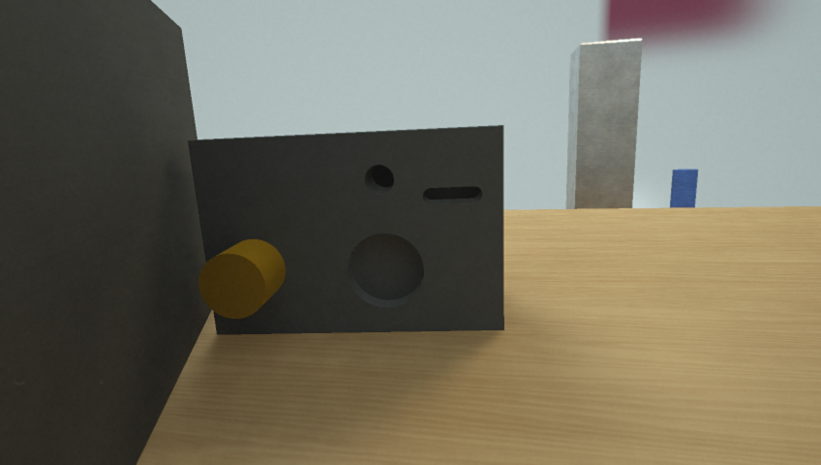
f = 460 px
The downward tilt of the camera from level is 13°.
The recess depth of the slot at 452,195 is 15mm.
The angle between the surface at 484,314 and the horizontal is 90°.
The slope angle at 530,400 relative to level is 0°.
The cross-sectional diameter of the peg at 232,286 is 33mm.
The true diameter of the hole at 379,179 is 15mm.
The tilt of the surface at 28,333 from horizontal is 90°.
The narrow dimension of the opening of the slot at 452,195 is 8mm.
